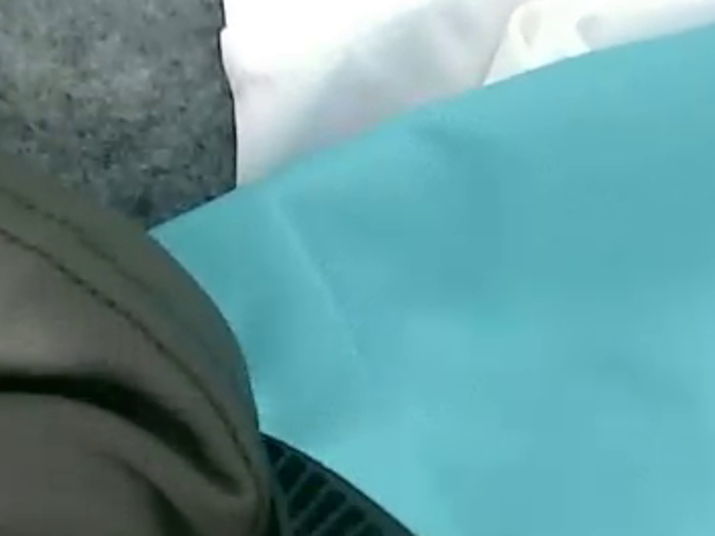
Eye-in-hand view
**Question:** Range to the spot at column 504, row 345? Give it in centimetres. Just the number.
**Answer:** 15.5

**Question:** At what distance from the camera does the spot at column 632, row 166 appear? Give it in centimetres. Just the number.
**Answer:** 14.8

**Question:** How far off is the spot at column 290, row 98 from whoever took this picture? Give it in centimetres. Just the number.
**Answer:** 15.1

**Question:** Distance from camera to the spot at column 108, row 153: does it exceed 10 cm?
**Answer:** Yep.

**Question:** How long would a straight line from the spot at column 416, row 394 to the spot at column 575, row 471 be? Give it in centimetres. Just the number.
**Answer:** 3.1

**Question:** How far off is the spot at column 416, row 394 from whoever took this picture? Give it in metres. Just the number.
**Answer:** 0.155

